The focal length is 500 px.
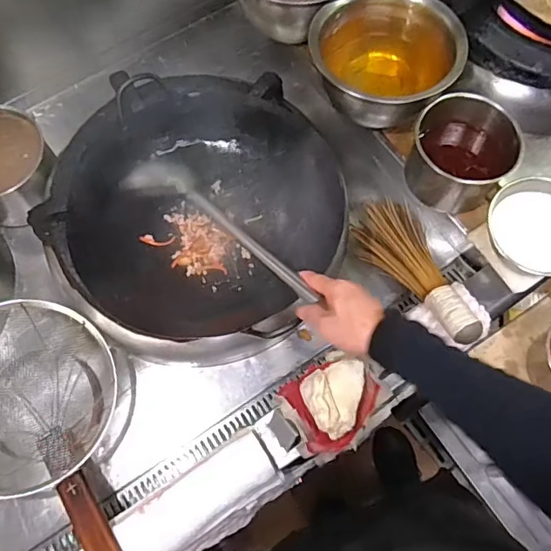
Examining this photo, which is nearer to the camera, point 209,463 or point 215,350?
point 209,463

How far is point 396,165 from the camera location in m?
0.953

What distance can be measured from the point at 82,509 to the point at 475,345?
66.0cm

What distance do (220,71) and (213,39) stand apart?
7.5cm

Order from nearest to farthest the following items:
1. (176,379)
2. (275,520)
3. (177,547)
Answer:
(177,547) → (176,379) → (275,520)

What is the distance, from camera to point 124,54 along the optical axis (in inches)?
43.87

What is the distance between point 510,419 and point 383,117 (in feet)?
2.012

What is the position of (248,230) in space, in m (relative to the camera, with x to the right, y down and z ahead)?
(-0.048, -0.079, 0.866)

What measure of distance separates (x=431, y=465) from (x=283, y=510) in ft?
1.442

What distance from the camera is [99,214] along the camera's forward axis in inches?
32.30

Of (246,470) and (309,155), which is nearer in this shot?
(246,470)

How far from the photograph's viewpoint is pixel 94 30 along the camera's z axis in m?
1.093

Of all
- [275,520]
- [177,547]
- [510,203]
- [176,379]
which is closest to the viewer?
[177,547]

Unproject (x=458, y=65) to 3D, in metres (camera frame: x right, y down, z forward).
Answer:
(0.307, -0.353, 0.833)

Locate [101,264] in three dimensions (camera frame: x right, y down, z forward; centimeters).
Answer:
(-28.3, -1.8, 80.6)

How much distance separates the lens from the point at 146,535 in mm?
690

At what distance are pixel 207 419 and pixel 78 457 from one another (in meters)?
0.213

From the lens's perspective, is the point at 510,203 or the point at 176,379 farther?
the point at 176,379

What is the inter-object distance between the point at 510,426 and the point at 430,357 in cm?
10.0

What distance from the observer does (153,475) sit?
81.3cm

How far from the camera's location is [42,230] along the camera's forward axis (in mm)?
846

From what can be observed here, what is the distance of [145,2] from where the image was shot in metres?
1.078

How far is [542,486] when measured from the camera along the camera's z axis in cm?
44.1
